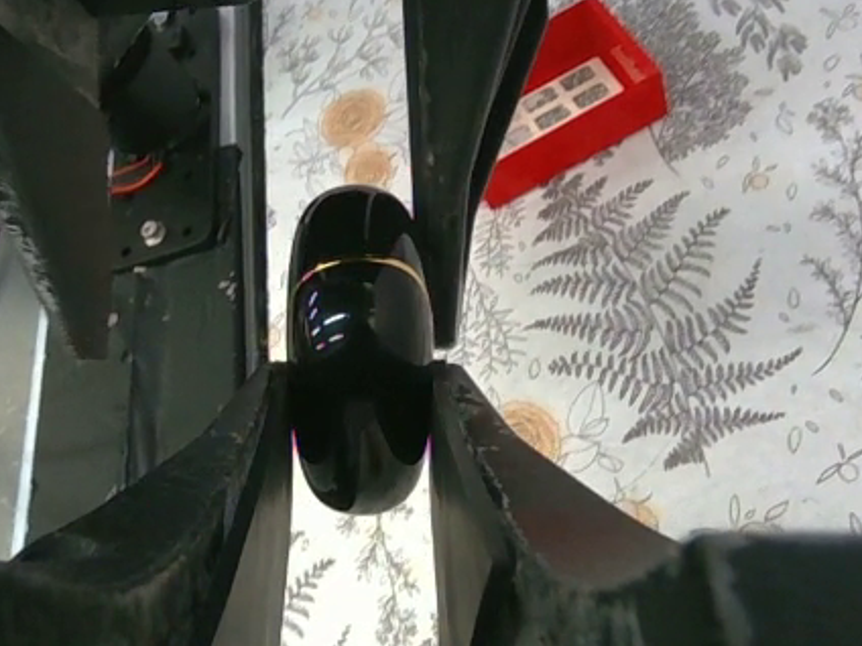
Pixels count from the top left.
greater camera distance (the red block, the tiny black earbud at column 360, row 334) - the red block
